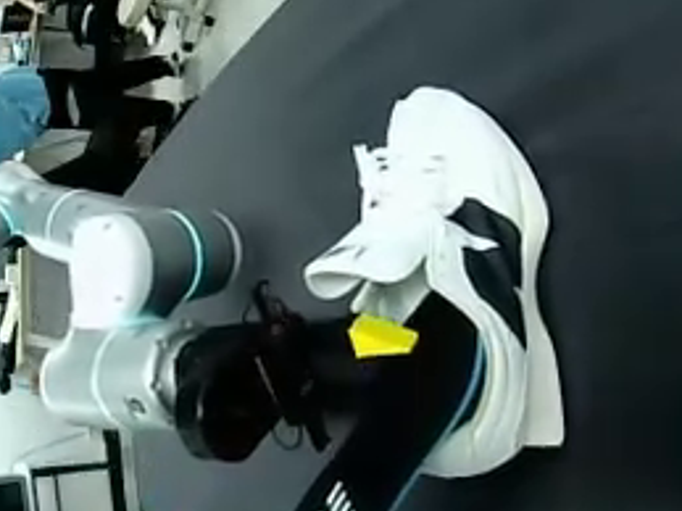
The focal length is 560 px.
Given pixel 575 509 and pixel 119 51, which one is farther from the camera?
pixel 119 51

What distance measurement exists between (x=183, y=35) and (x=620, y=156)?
2.85m

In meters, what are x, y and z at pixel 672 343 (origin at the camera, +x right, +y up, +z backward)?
(0.212, -0.042, -0.306)

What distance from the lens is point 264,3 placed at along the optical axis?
2.26 m

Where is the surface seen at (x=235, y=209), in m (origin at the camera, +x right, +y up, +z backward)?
(-0.137, 0.063, -0.730)

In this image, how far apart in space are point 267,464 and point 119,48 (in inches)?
153.91

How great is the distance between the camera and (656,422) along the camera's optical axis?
30.5 cm

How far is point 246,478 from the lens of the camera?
2.153ft

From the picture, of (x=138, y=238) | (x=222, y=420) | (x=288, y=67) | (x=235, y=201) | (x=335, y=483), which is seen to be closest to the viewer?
(x=335, y=483)

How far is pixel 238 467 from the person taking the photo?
676 mm

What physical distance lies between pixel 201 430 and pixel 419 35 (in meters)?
0.40

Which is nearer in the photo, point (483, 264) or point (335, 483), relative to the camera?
point (335, 483)

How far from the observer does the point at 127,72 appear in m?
2.68

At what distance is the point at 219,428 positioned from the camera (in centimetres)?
34.8

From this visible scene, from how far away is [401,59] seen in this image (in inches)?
20.25

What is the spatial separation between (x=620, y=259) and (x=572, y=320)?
5.5 centimetres

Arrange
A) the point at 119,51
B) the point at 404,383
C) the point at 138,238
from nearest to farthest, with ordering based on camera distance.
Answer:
the point at 404,383
the point at 138,238
the point at 119,51

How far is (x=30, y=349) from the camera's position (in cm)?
246.6

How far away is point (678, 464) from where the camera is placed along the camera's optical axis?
0.29 m

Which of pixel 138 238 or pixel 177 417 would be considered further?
pixel 138 238

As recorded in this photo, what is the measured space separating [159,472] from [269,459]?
14.36 inches

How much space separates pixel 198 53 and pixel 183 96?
25.5cm

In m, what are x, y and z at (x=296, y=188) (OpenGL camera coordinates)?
(-0.049, 0.076, -0.627)
